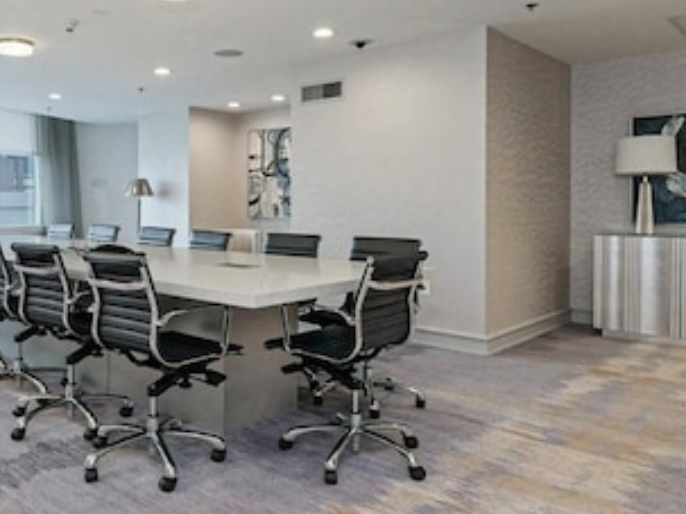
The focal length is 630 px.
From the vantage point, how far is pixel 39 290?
323 cm

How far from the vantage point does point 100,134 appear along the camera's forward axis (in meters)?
10.3

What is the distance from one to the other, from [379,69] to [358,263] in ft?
7.74

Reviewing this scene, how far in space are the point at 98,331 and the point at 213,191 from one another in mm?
6682

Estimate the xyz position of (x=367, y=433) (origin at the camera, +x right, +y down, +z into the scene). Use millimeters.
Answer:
(90, 861, 3274)

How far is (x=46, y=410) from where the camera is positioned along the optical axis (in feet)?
11.7

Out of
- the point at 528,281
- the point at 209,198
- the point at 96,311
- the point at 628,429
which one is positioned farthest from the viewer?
the point at 209,198

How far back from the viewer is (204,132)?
9.12 m

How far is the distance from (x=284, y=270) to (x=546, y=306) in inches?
144

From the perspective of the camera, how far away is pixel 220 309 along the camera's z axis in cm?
338

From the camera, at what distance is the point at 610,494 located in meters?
3.02

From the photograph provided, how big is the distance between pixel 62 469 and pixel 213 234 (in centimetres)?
245

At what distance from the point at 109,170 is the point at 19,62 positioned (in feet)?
14.9

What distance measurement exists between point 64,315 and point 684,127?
18.8 ft

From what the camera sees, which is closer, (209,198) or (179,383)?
(179,383)

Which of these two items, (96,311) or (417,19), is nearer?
(96,311)

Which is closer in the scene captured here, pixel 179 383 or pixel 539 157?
pixel 179 383

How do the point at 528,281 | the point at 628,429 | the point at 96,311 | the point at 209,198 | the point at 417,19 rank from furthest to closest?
the point at 209,198 → the point at 528,281 → the point at 417,19 → the point at 628,429 → the point at 96,311

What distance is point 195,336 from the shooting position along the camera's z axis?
320cm

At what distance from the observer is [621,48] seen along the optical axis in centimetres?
608

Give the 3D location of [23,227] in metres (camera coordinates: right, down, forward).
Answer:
(-5.12, -0.46, 9.36)

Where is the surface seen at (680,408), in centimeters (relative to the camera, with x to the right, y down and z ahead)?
(195, 88, 431)

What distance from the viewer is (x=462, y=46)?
5305 mm
